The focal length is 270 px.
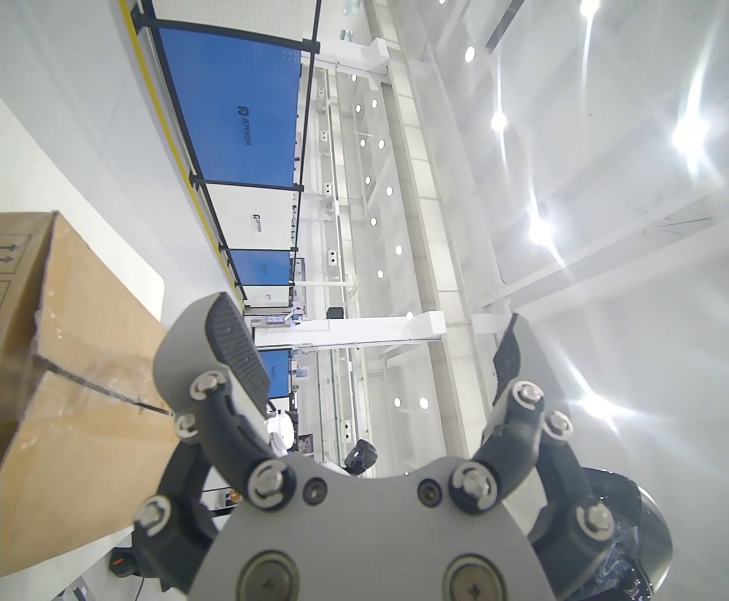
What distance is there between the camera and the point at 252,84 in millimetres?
2007

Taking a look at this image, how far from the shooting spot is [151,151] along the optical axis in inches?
76.37

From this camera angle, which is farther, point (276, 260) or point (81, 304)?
point (276, 260)

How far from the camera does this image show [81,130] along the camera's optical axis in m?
1.20

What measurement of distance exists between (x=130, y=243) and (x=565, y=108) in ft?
16.64

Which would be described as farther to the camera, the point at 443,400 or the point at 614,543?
the point at 443,400

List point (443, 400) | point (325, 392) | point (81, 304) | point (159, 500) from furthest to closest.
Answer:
point (325, 392) → point (443, 400) → point (81, 304) → point (159, 500)

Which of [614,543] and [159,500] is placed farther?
[614,543]

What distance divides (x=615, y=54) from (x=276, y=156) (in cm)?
417.8

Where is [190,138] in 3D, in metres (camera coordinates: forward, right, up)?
(2.334, -1.629, 1.456)

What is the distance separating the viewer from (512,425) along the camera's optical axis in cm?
7.1

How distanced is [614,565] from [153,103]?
10.235 feet

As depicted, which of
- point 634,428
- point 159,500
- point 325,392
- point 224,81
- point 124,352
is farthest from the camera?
point 325,392

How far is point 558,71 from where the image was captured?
11.284ft

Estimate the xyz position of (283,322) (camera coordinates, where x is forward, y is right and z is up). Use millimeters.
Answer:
(6304, -2042, -525)

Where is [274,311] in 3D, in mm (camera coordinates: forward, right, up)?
(5993, -2145, -246)

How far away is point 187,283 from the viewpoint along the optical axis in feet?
9.02

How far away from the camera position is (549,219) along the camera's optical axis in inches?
154.97

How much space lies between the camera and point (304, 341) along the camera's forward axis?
6.19 meters

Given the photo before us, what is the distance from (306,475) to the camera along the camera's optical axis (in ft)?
0.20

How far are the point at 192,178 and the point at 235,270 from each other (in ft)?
6.34

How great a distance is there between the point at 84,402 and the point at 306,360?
7108 millimetres

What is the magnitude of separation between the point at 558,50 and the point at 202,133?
4.57 m
